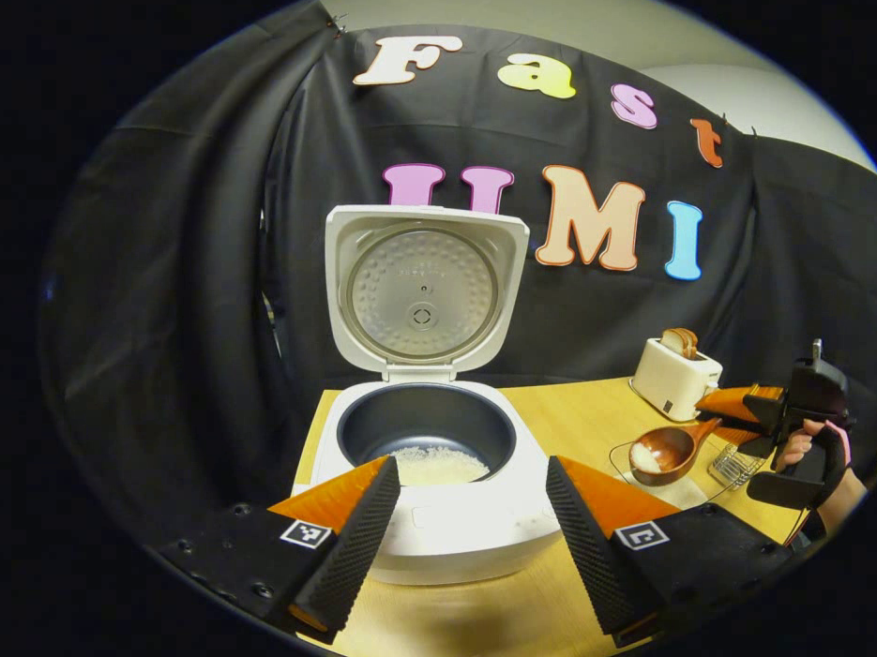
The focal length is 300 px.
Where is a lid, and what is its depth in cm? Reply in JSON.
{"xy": [424, 260], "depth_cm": 31.7}
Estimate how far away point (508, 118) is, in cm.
55.6
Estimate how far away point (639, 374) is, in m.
0.696
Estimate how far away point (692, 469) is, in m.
0.387
